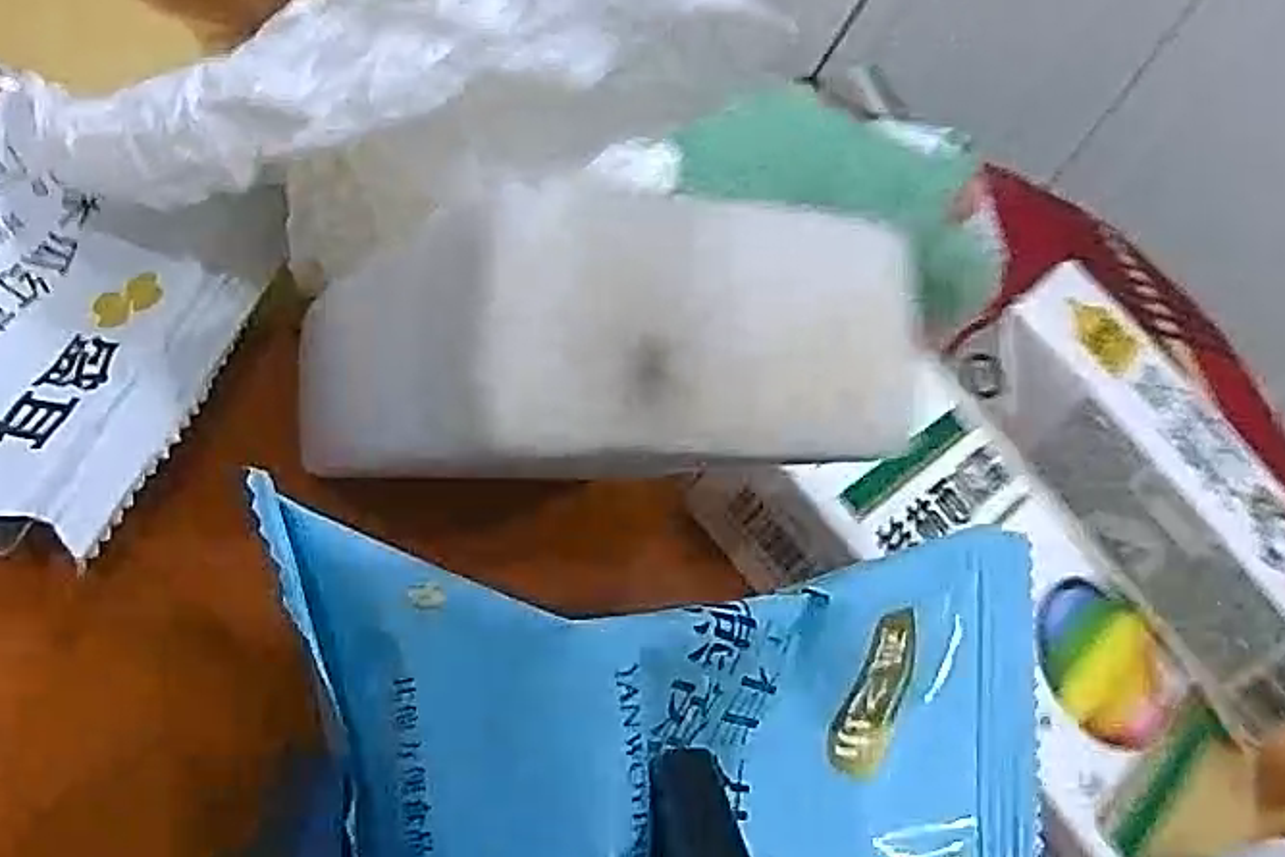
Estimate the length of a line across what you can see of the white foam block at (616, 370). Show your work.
Actual size ≈ 3.1 cm
Opposite edges: (616, 180), (616, 476)
Apparent size = 476 - 180 = 296 px
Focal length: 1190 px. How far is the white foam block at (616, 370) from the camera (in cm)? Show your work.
Distance = focal length · actual size / apparent size = 1190 · 3.1 / 296 = 12.5 cm
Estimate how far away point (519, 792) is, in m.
0.109
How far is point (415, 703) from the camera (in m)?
0.114
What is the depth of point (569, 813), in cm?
10.8
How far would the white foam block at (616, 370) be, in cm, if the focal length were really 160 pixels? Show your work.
Distance = focal length · actual size / apparent size = 160 · 3.1 / 296 = 1.7 cm
